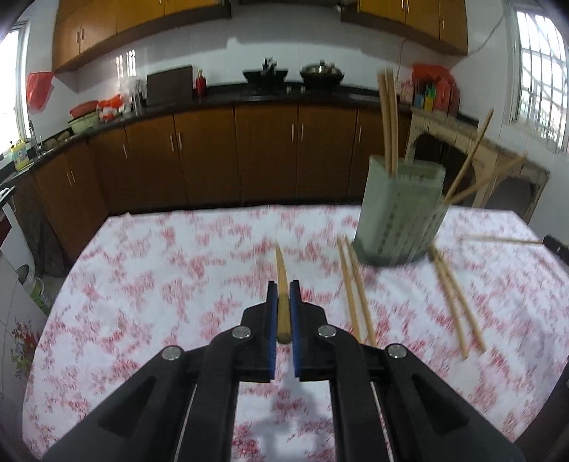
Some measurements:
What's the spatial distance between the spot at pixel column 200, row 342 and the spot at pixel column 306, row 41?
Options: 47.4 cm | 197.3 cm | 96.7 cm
197.3 cm
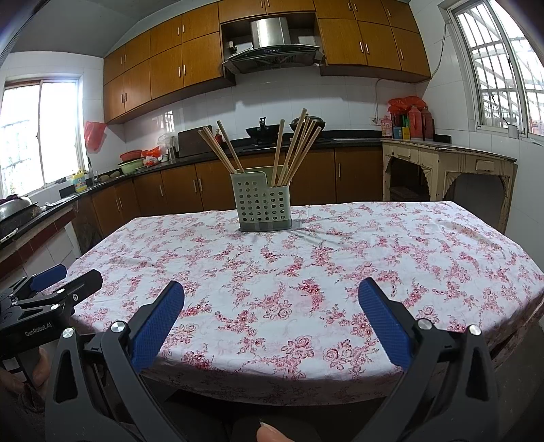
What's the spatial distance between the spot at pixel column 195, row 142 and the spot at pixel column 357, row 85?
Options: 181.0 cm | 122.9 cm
181.0 cm
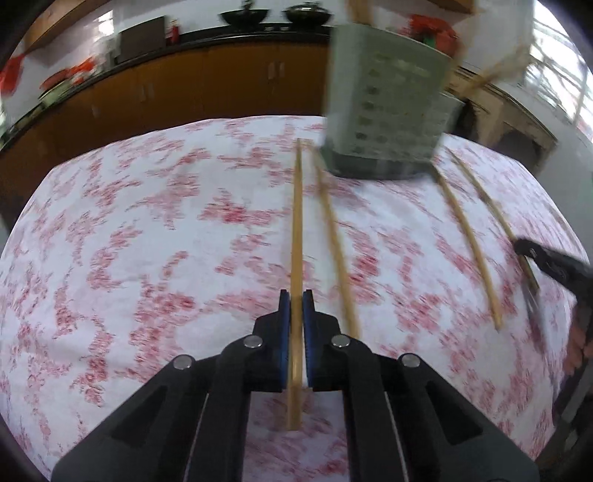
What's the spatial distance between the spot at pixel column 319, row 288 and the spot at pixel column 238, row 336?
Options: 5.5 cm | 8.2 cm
5.5 cm
